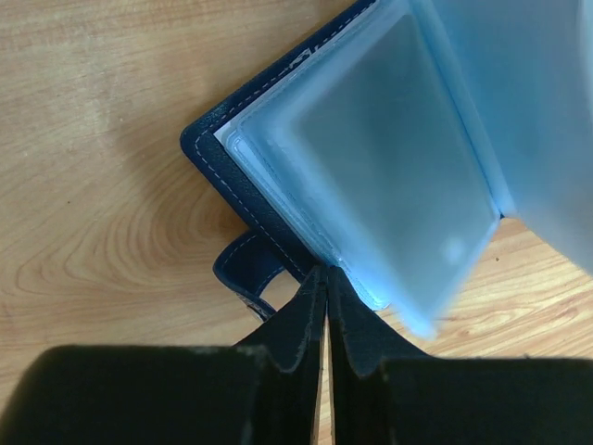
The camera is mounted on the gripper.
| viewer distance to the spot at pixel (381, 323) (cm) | 9.0 |
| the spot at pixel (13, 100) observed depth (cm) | 10.7 |
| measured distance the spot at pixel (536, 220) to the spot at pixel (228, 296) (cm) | 12.2 |
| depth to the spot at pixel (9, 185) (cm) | 11.5 |
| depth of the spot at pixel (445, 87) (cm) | 12.6 |
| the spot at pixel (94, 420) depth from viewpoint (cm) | 3.1 |
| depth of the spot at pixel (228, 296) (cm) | 14.8 |
